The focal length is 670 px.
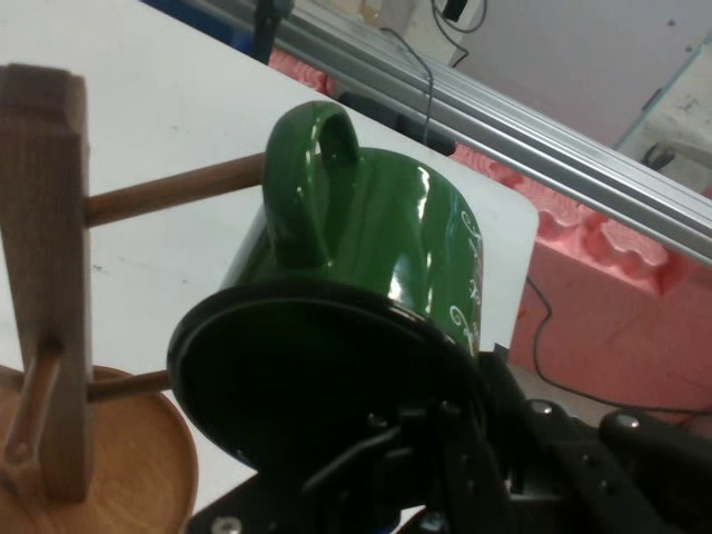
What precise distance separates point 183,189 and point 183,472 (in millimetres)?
288

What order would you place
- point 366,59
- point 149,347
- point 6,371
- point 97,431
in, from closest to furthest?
1. point 6,371
2. point 97,431
3. point 149,347
4. point 366,59

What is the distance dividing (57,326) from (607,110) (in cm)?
98.4

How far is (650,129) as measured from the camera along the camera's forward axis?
90.05 inches

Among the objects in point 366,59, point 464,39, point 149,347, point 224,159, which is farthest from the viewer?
point 464,39

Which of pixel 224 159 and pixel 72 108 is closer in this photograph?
pixel 72 108

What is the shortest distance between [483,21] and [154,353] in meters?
0.731

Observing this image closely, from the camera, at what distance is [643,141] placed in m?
2.104

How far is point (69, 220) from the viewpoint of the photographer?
202mm

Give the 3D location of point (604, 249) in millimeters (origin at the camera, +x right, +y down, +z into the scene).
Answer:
(397, -26, 1085)

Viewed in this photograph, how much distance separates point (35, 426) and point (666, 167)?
2118 mm

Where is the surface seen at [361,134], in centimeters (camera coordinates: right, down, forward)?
(0.5, -13.9, 70.6)

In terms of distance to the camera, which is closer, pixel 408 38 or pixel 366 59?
pixel 366 59

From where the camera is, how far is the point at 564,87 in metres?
1.041

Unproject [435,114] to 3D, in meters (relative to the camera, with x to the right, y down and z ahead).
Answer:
(0.108, -0.208, 0.921)

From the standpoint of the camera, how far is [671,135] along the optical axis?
2317mm

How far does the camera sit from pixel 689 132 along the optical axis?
2.368 metres

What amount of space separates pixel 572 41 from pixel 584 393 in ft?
2.249

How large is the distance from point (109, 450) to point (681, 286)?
0.922 metres

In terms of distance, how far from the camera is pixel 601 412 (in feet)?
4.376

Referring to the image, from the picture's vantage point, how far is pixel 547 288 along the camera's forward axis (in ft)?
3.763

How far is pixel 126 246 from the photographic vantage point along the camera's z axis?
537 millimetres

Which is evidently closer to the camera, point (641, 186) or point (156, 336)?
point (156, 336)
